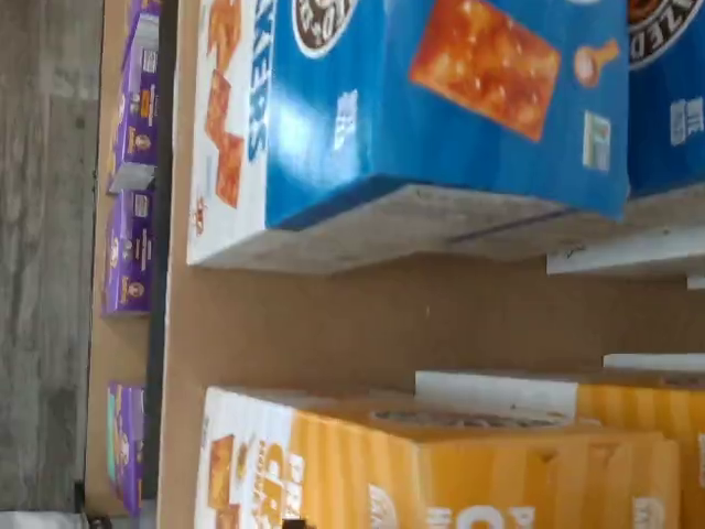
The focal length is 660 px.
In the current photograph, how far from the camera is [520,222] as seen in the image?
0.636 ft

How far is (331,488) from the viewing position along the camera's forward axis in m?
0.17

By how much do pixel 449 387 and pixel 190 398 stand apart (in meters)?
0.13

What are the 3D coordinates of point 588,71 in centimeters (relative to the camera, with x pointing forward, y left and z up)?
(16.1, -5.5, 4.9)

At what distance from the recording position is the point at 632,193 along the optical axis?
0.755 ft

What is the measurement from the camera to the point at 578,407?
25.4 centimetres

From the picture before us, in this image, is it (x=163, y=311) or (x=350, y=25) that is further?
(x=163, y=311)

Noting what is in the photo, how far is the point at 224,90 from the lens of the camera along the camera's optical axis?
0.27 metres

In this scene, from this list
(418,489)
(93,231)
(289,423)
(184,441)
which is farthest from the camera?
(93,231)

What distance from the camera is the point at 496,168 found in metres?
0.15

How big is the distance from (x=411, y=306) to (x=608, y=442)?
0.23 m

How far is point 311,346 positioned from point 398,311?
0.183 feet

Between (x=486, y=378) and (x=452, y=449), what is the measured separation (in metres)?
0.18

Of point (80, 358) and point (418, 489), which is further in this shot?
point (80, 358)

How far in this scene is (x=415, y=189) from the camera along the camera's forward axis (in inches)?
5.90

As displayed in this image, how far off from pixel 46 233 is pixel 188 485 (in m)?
0.76

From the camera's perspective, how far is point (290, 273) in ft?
1.13

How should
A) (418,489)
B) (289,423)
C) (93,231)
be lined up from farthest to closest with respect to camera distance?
(93,231) > (289,423) > (418,489)

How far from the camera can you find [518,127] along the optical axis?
149 mm

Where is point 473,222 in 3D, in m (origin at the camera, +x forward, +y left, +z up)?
(0.192, -0.032, 0.016)

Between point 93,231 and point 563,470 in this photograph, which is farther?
point 93,231

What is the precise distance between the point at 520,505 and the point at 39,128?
3.296 feet

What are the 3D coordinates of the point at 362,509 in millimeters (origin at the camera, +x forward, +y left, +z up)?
(154, 0, -54)
